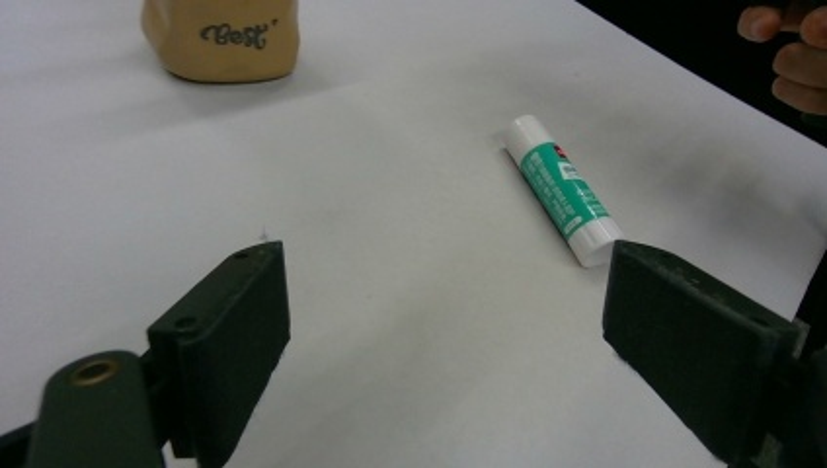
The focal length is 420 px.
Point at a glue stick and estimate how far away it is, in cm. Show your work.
Location: (564, 190)
Edge pixels: (541, 203), (580, 177)
Size in the image = √((580 - 541)² + (203 - 177)²) = 47 px
Actual size ≈ 2.4 cm
Distance = focal length × actual size / size in the image = 420 × 2.4 / 47 = 21.4 cm
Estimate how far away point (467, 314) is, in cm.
18.7
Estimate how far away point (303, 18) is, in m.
0.315
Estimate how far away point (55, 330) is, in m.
0.142
